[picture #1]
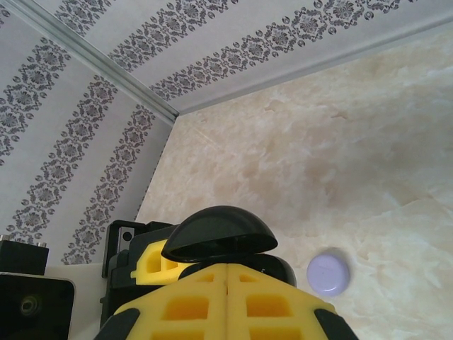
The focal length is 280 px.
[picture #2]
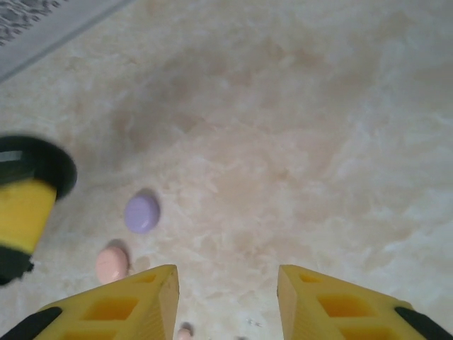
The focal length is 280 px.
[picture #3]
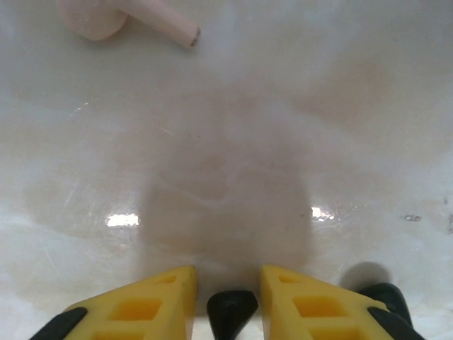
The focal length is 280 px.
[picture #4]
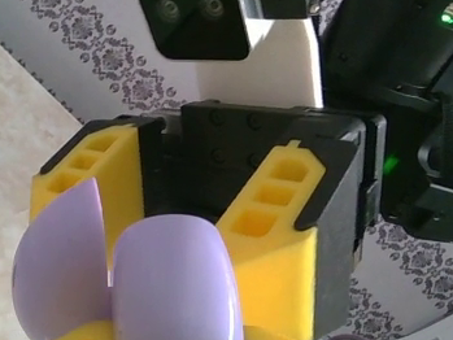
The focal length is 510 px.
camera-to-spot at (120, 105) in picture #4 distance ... 28.8 inches
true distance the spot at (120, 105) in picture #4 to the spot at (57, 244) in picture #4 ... 26.0 inches
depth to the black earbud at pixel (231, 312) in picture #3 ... 3.4 inches
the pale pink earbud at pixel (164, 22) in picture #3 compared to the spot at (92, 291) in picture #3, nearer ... the pale pink earbud at pixel (164, 22) in picture #3
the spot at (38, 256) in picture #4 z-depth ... 3.6 inches
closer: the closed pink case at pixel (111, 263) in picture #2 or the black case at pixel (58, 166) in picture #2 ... the black case
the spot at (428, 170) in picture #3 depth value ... 3.3 inches
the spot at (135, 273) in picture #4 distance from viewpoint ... 3.0 inches
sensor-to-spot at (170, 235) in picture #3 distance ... 3.5 inches
